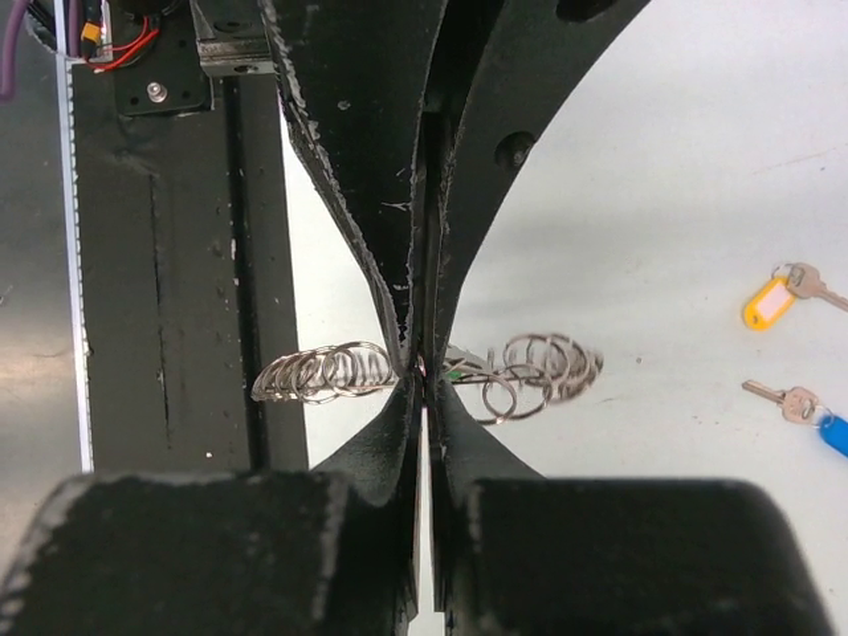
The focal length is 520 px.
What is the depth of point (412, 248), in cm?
11.6
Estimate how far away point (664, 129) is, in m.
0.382
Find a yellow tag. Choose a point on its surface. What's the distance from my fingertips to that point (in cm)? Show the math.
Where the fingertips would meet: pixel (425, 380), depth ≈ 14.9 cm
Yellow tag: pixel (773, 301), depth ≈ 36.9 cm
Ahead = object depth - fingertip depth = 36.9 - 14.9 = 22.0 cm
Right of the fingertips ≈ 24.8 cm
Down from the fingertips ≈ -3.1 cm
Straight-line distance = √(ahead² + right² + down²) = √(22.0² + 24.8² + (-3.1)²) = 33.3 cm
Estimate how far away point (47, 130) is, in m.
0.398
